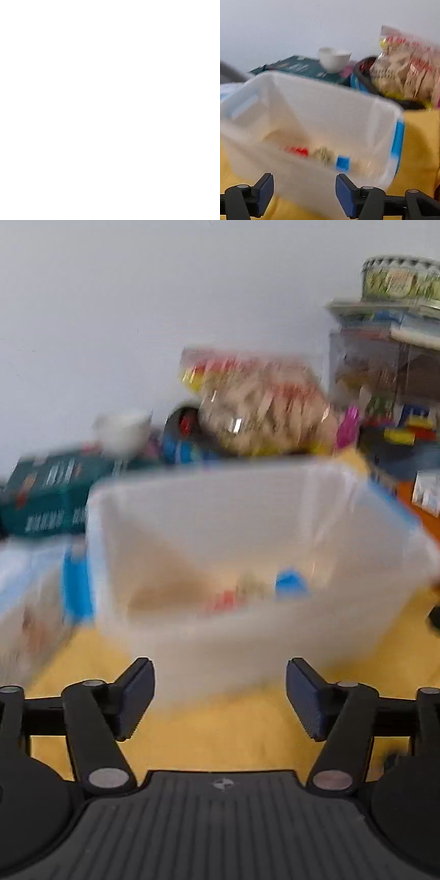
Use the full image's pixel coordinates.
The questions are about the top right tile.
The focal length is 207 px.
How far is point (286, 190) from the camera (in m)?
0.308
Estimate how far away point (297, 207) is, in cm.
32.2
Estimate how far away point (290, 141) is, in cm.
44.3
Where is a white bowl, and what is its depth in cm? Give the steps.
Pixel: (334, 59)
Opposite edges: (318, 58), (348, 64)
Size in the image = sqrt((348 - 318)^2 + (64 - 58)^2) = 31 px
Actual size ≈ 9.1 cm
Depth = focal length * actual size / size in the image = 207 * 9.1 / 31 = 60.8 cm
